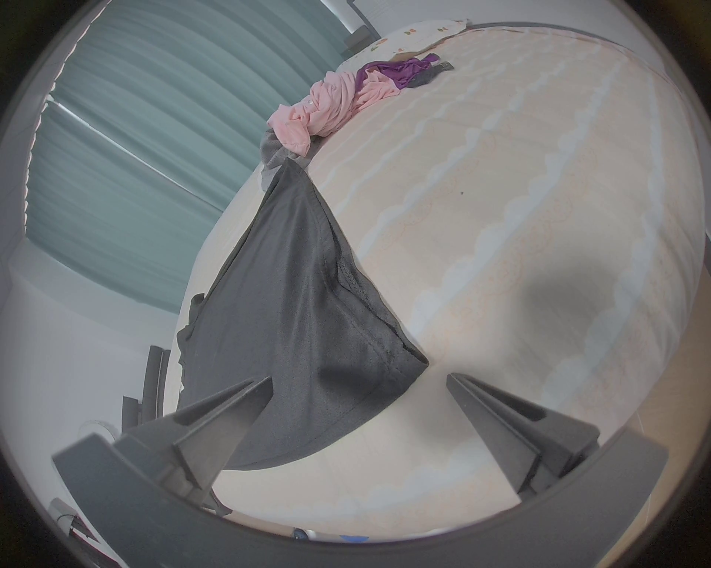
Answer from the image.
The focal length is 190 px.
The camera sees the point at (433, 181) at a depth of 139 mm.
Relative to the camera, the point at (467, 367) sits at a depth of 82 mm.
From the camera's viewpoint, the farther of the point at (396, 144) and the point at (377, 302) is the point at (396, 144).
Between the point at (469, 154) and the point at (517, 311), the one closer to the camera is the point at (517, 311).
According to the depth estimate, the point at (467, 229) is 108 mm from the camera.
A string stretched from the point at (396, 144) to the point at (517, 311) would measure 216 mm.
